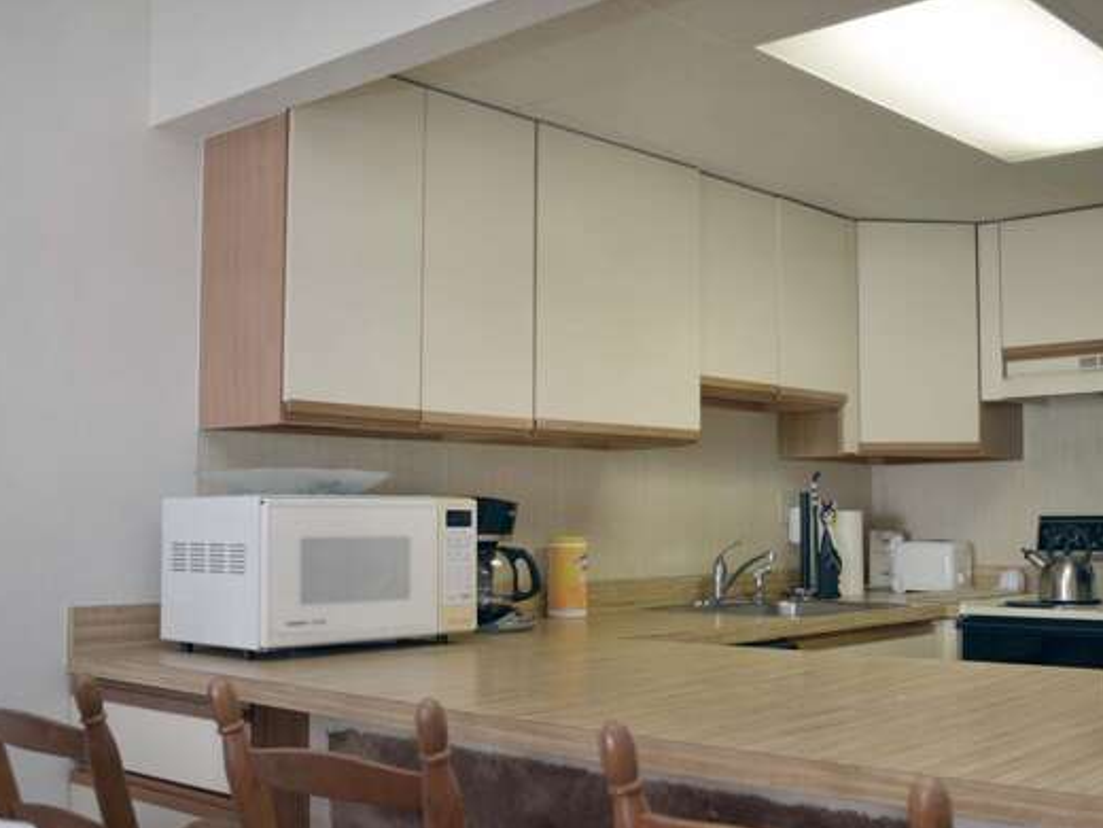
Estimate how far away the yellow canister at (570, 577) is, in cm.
361.6
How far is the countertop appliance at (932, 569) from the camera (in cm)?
472.8
